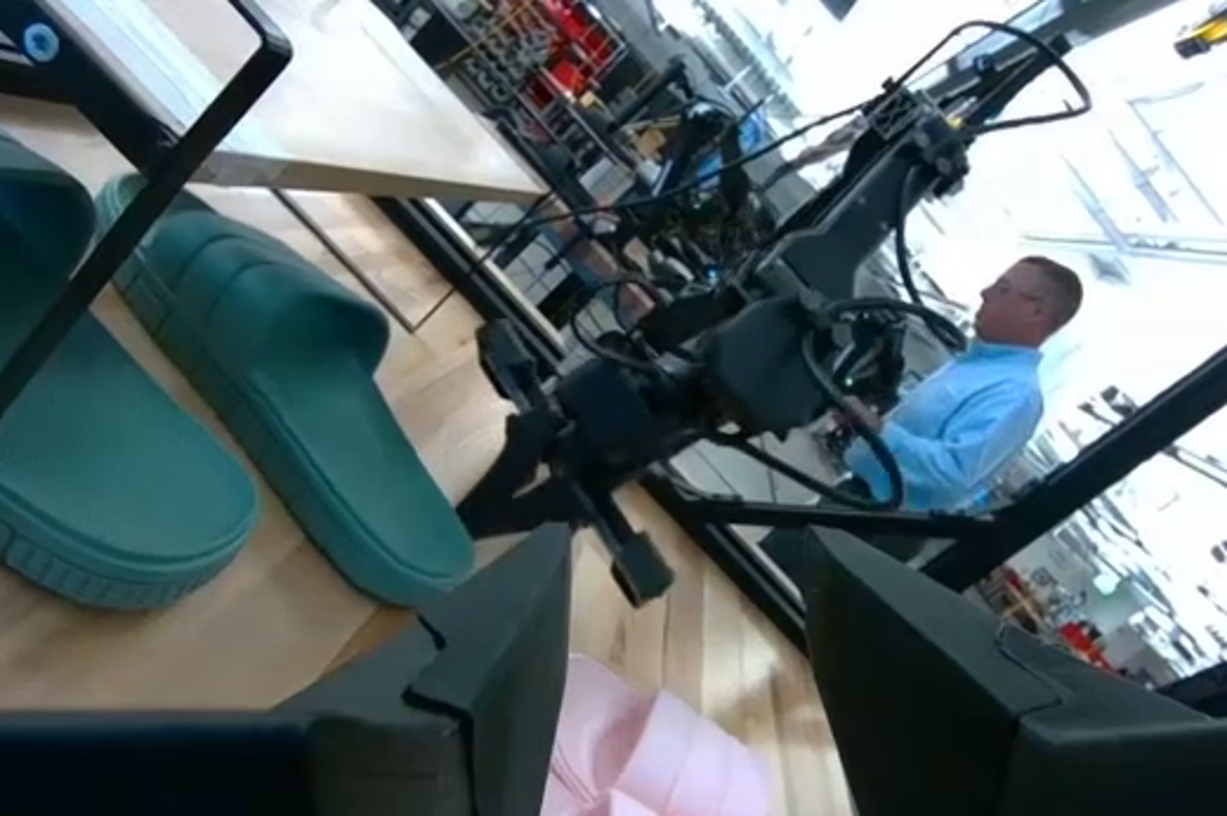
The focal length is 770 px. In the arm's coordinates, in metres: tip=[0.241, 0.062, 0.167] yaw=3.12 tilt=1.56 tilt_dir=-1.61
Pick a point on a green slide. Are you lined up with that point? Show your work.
Green slide: pixel (97, 496)
Where the gripper would land if lowered straight down: below the picture
Offset right in the picture: about -0.086 m
Offset up in the picture: about 0.108 m
Picture right, in the arm's axes = (cos(yaw), sin(yaw)) = (cos(3.12), sin(3.12)) = (-1.000, 0.022)
Picture up, in the arm's axes = (-sin(yaw), cos(yaw)) = (-0.022, -1.000)
Move = offset right * picture right + offset up * picture up = -0.086 * (-1.000, 0.022) + 0.108 * (-0.022, -1.000) = (0.084, -0.110) m
Target = tip + move = (0.241, 0.062) + (0.084, -0.110) = (0.325, -0.048) m
Distance to move = sqrt(0.084^2 + (-0.110)^2) = 0.138 m
Lined up (within 0.02 m)? 0.138 >= 0.02, so no
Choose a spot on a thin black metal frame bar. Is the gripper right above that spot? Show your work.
Thin black metal frame bar: pixel (166, 156)
Where the gripper would land if lowered straight down: below the picture
Offset right in the picture: about -0.117 m
Offset up in the picture: about 0.080 m
Picture right, in the arm's axes = (cos(yaw), sin(yaw)) = (cos(3.12), sin(3.12)) = (-1.000, 0.022)
Picture up, in the arm's axes = (-sin(yaw), cos(yaw)) = (-0.022, -1.000)
Move = offset right * picture right + offset up * picture up = -0.117 * (-1.000, 0.022) + 0.080 * (-0.022, -1.000) = (0.115, -0.083) m
Target = tip + move = (0.241, 0.062) + (0.115, -0.083) = (0.356, -0.021) m
Distance to move = sqrt(0.115^2 + (-0.083)^2) = 0.142 m
Lined up (within 0.02 m)? 0.142 >= 0.02, so no
